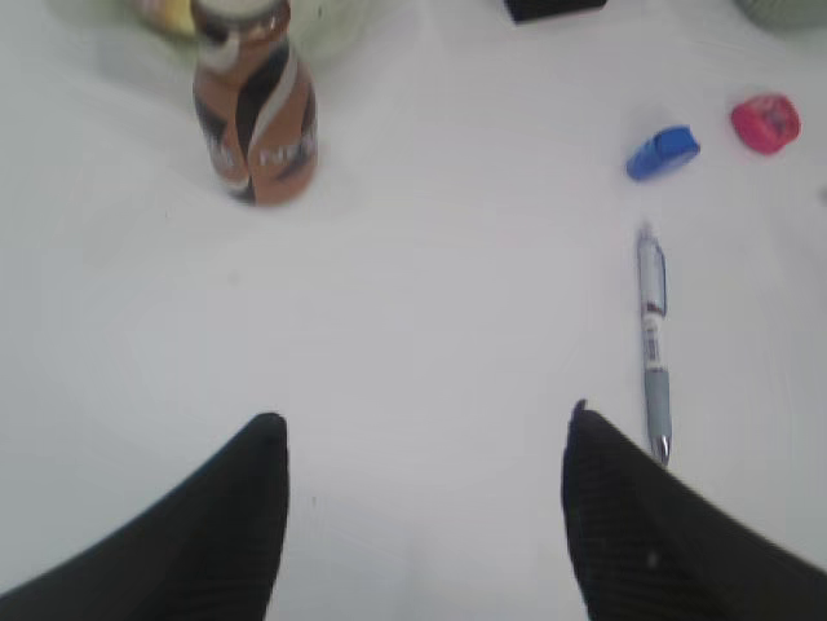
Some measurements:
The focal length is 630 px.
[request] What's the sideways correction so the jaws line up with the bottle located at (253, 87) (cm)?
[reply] Roughly 7.2 centimetres to the left for the bottle located at (253, 87).
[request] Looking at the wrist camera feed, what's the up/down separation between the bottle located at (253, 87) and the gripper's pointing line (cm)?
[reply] 5.5 centimetres up.
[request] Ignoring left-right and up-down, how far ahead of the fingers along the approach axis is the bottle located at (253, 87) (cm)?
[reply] It's 18.6 centimetres.
